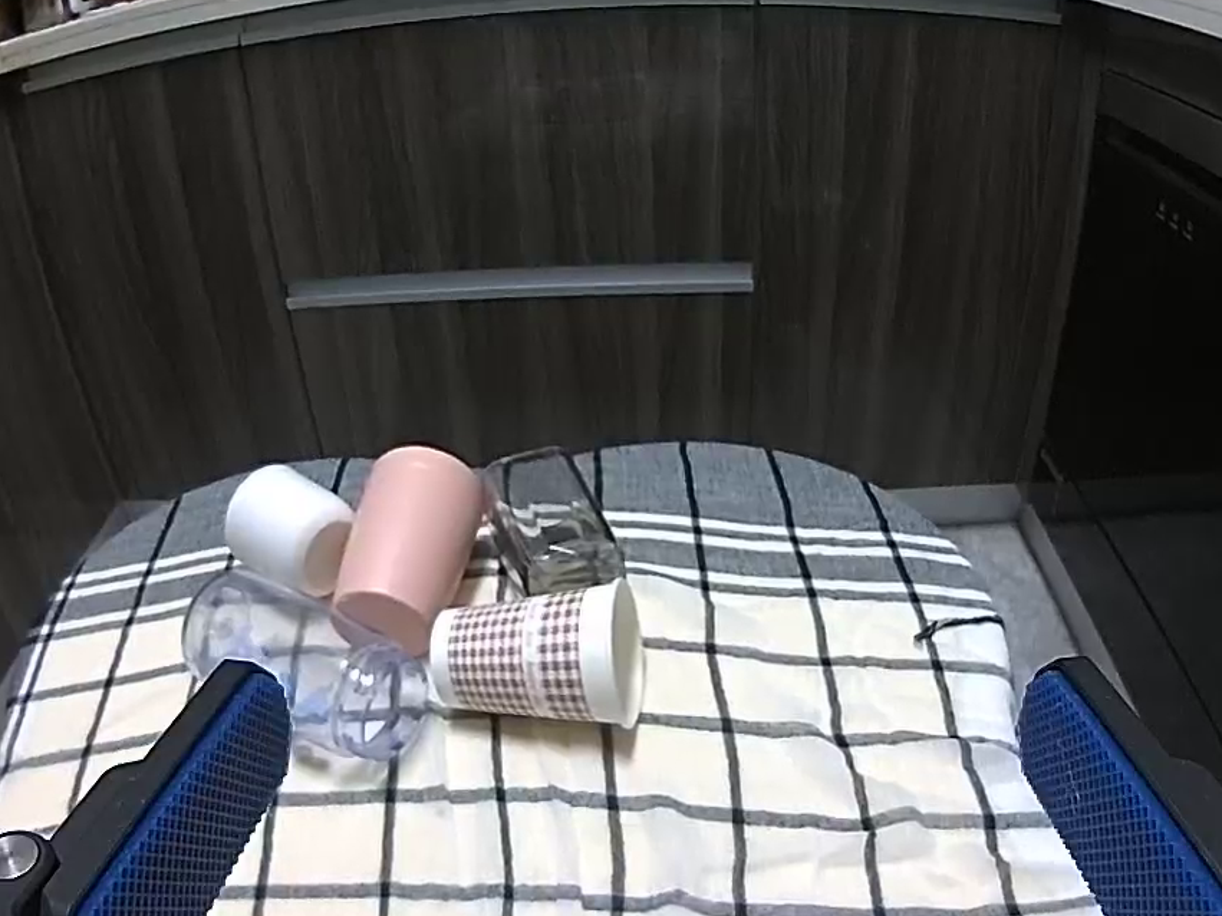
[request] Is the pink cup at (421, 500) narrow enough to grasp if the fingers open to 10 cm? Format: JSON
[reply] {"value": true}
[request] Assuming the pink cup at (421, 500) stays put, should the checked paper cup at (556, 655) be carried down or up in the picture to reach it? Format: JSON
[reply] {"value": "up"}
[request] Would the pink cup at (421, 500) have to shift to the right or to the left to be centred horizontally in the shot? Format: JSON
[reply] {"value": "right"}
